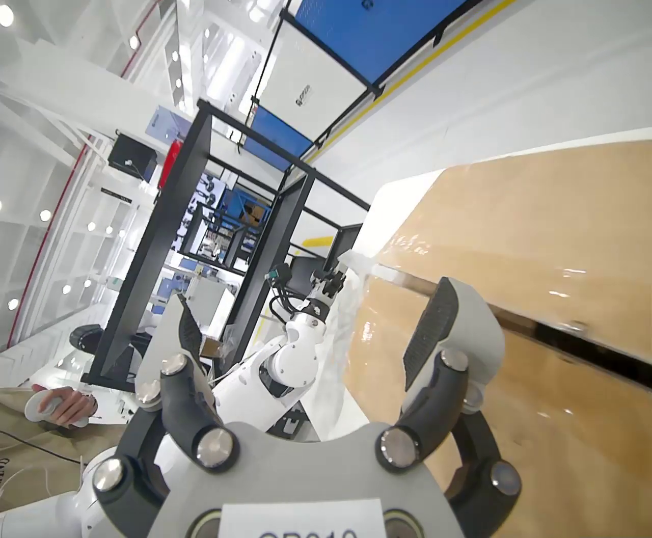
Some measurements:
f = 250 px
Of pixel (368, 14) and pixel (510, 69), the more distant from the viewpoint is pixel (368, 14).
Measured point to point, pixel (357, 232) and pixel (368, 14) are 1.774m apart.
Measured from the camera, pixel (536, 122) is 0.927m away.
Relative to the camera, pixel (248, 394) sits at a depth of 0.389m.
